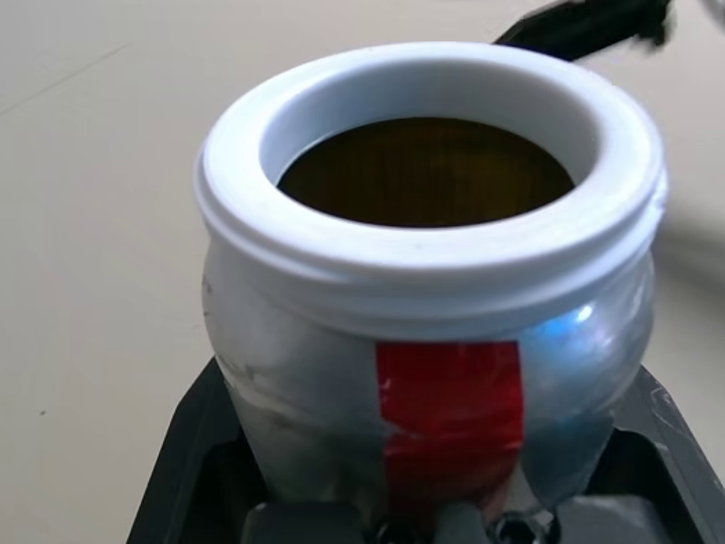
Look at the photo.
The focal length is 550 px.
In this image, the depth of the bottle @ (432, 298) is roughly 55 mm.
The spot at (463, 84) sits 84 mm from the camera.
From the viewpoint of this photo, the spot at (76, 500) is 195 mm away.
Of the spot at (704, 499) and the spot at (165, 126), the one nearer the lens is the spot at (704, 499).
